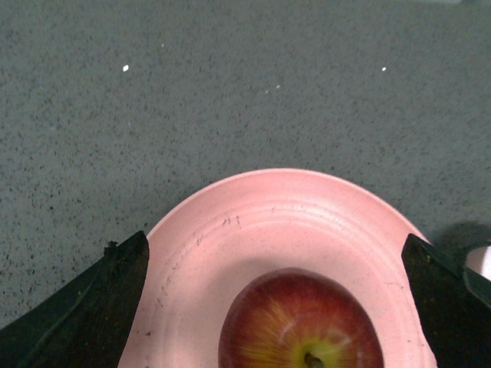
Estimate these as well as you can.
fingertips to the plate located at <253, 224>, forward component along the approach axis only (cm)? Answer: approx. 9.9 centimetres
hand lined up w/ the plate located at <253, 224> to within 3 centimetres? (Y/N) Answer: N
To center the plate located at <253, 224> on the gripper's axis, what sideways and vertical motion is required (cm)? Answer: 0.4 centimetres left / 6.6 centimetres down
